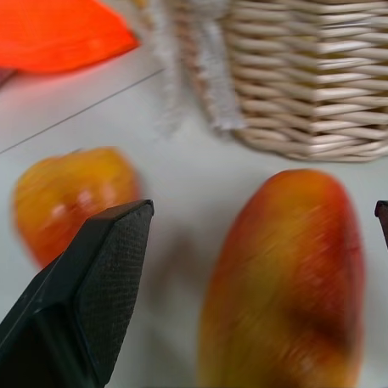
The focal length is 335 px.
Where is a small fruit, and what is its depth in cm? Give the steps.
Position in the image: (70, 195)
Endpoints: (18, 231), (122, 155)
Span in pixels = √((122 − 18)² + (231 − 155)²) = 129 px
True span ≈ 5.5 cm
Distance from the camera = focal length × true span / span in pixels = 335 × 5.5 / 129 = 14.3 cm
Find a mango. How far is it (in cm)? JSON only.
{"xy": [290, 280], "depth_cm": 9.9}
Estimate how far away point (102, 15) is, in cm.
27.0
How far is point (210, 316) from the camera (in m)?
0.105
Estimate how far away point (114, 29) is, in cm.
27.5
